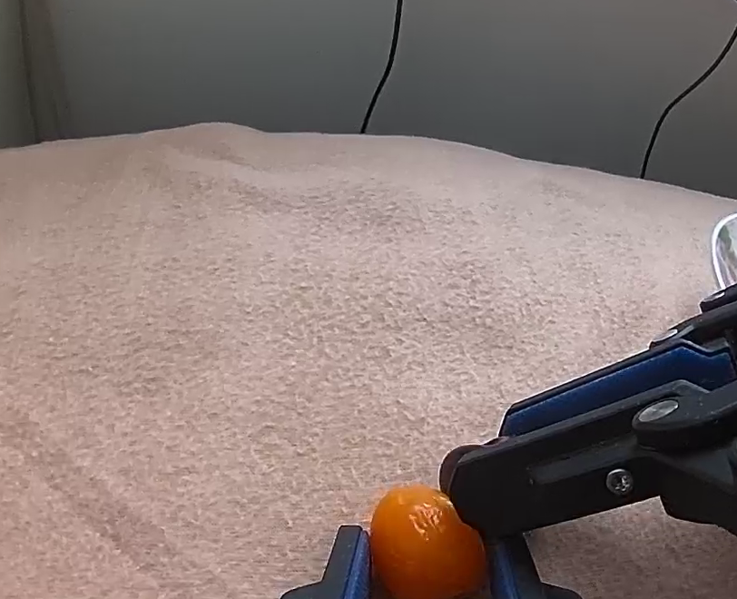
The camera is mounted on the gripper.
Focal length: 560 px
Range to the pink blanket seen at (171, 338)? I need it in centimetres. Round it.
16cm.
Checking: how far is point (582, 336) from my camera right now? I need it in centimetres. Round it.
18cm.
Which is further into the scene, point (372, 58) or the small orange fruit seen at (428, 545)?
Point (372, 58).
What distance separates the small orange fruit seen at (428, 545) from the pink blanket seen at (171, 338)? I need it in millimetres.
96mm.
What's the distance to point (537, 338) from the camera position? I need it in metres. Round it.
0.17m.
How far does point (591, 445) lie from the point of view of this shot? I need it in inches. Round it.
4in.
